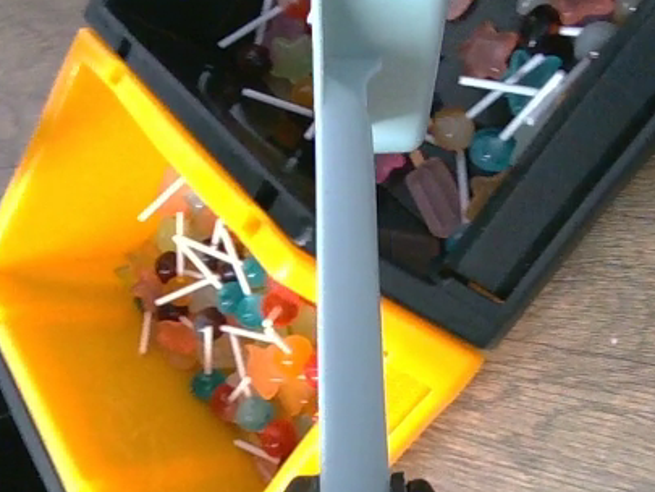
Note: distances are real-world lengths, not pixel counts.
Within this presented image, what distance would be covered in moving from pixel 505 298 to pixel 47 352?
176mm

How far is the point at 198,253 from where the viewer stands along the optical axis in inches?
10.75

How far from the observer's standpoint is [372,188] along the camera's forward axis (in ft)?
0.329

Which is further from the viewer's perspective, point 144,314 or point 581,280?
point 144,314

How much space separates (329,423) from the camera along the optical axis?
0.085 metres

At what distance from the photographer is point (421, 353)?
0.173 m

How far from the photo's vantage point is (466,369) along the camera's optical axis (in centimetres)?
17.8

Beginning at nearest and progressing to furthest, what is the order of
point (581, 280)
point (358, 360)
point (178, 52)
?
1. point (358, 360)
2. point (581, 280)
3. point (178, 52)

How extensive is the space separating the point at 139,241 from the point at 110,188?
0.036 meters

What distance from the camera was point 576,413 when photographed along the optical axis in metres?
0.189

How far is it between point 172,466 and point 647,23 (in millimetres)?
206

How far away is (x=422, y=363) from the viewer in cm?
17.4

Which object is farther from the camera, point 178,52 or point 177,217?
point 177,217

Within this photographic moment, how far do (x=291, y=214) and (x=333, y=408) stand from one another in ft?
0.273

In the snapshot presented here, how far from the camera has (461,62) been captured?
226mm

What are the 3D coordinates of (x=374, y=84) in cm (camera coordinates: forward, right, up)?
(12.3, 0.9, 3.1)

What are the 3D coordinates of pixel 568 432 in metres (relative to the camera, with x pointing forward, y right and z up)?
(0.190, 0.075, -0.058)

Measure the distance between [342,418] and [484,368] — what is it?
0.445ft

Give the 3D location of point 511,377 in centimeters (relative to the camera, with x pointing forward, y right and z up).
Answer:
(20.3, 6.1, -4.3)

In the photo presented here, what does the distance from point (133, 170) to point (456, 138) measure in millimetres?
143

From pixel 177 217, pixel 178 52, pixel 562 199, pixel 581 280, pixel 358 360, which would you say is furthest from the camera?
pixel 177 217

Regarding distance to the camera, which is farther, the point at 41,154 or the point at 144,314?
the point at 144,314

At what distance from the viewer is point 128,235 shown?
0.974 ft
